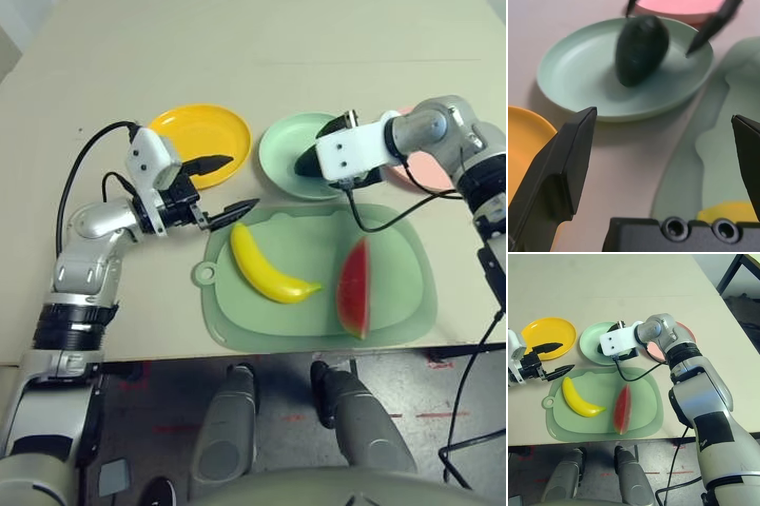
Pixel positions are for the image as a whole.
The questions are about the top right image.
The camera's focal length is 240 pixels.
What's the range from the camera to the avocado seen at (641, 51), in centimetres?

Estimated at 23.7 cm.

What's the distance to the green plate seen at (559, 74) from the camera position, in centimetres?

The camera is 27.6 cm from the green plate seen at (559, 74).

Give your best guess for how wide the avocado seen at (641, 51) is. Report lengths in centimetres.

About 5.1 cm, judging by the image.

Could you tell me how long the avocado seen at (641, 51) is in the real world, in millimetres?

Around 76 mm long.

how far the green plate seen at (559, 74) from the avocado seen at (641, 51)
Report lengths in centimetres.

Close to 10.4 cm.

